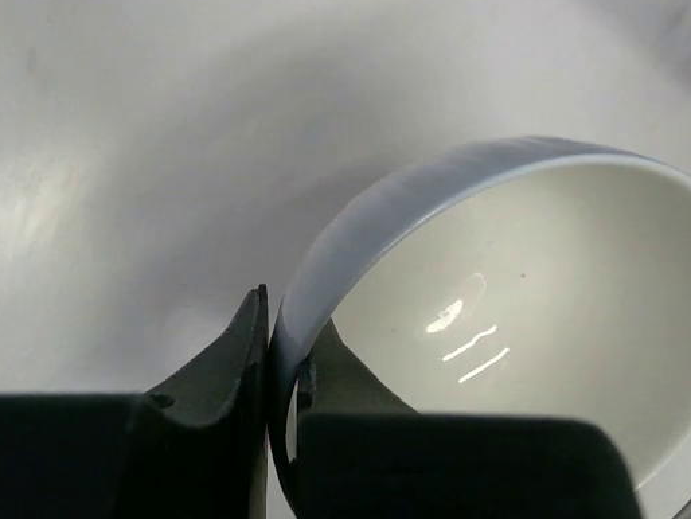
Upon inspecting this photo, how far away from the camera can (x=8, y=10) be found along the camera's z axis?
0.19 m

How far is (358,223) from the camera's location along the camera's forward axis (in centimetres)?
11.2

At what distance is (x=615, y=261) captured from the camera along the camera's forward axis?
16.0 cm

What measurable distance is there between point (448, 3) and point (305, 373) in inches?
9.05

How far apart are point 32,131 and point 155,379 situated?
0.11 metres

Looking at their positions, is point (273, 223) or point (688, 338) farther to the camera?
point (273, 223)

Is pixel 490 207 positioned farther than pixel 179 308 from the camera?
No

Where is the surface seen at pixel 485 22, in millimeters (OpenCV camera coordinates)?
(72, -121, 268)

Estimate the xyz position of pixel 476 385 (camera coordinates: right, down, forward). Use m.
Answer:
(0.043, 0.042, 0.179)

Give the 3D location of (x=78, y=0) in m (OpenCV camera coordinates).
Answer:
(-0.104, -0.101, 0.195)

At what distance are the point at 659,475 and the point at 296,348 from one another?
1.201ft

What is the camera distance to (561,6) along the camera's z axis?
0.29 m

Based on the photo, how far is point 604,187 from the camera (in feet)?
0.46

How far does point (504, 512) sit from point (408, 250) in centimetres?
12.8

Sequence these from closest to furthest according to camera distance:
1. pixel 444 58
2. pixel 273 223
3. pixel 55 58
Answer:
pixel 55 58, pixel 273 223, pixel 444 58

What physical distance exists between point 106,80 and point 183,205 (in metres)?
0.06

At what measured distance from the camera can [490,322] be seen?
177 millimetres

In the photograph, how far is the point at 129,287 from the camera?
0.709ft

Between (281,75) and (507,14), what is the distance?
0.13m

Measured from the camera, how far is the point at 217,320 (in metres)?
0.23

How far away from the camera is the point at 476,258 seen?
166 mm

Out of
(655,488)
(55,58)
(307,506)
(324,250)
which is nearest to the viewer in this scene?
(307,506)

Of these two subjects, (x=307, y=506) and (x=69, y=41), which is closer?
(x=307, y=506)
